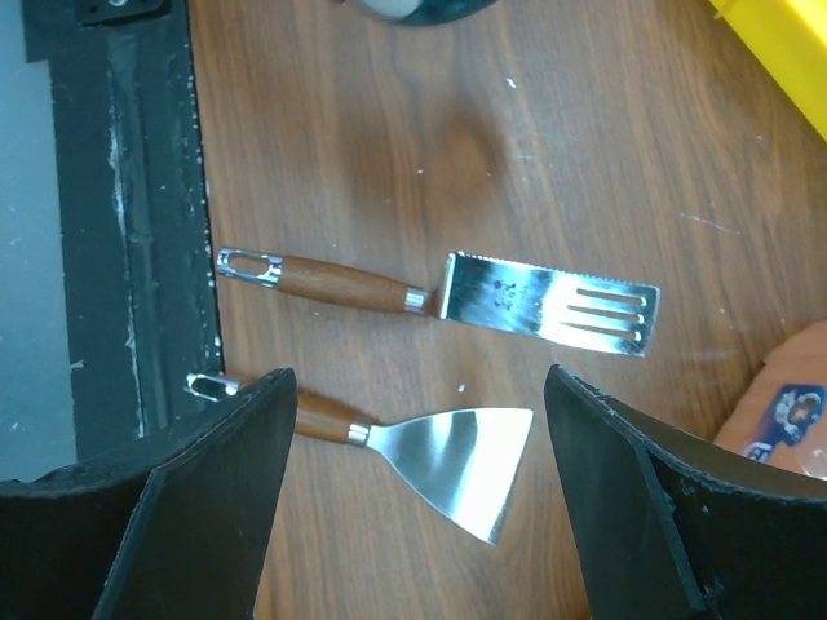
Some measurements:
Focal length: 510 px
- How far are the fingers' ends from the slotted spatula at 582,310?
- approximately 212 mm
